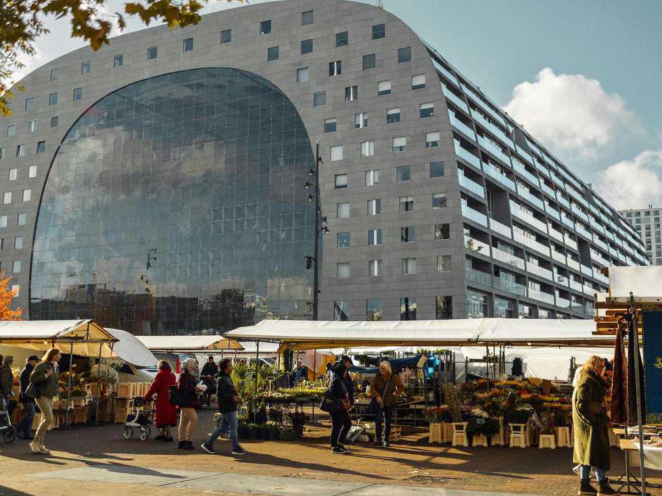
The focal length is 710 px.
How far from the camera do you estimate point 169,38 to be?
65523 millimetres

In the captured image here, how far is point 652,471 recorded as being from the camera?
11897 mm

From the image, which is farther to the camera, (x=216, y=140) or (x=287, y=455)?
(x=216, y=140)

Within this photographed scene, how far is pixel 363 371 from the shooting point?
23.3m

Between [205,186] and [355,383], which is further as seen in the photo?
[205,186]

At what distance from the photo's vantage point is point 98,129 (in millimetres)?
68351

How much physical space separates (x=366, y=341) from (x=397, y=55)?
4172cm

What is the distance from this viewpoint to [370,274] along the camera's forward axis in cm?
5451

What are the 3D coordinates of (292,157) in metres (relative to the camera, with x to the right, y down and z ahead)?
(-3.11, -7.35, 57.80)

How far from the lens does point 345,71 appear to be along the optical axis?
57.4 m

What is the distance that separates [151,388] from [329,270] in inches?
1568

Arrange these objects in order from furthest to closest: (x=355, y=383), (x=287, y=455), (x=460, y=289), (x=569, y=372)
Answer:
(x=460, y=289)
(x=569, y=372)
(x=355, y=383)
(x=287, y=455)

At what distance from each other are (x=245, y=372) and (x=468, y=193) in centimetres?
4057

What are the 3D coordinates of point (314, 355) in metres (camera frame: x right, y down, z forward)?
(-0.74, 4.96, 32.80)

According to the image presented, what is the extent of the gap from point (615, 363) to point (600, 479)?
1.55 meters

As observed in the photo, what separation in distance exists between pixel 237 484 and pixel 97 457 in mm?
4753

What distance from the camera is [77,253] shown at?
222 ft

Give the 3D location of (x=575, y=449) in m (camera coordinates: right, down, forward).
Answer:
(3.35, 2.76, 9.71)

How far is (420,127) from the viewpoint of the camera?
54.9 metres

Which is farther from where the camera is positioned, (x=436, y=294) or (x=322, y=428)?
(x=436, y=294)

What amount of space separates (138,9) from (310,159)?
51096mm

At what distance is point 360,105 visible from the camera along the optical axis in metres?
56.5

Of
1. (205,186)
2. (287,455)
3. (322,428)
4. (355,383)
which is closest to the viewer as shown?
(287,455)
